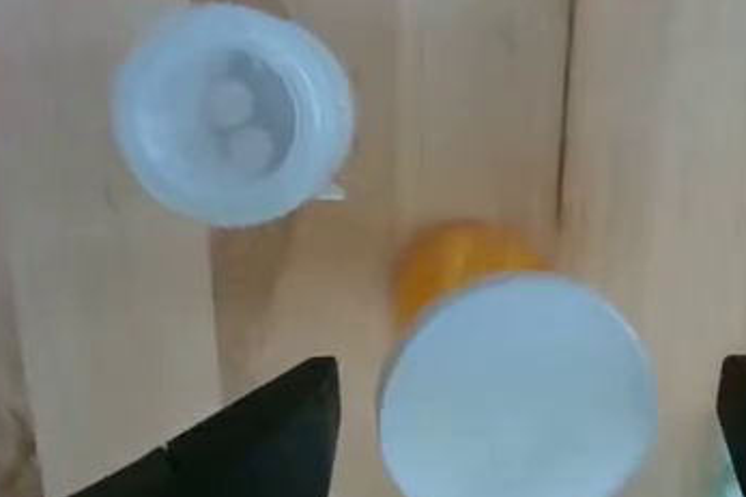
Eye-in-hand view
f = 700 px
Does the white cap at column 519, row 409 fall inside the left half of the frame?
No
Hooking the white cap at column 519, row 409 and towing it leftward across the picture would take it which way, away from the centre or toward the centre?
Toward the centre
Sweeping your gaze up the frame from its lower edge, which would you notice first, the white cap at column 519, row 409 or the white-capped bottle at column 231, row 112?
The white cap
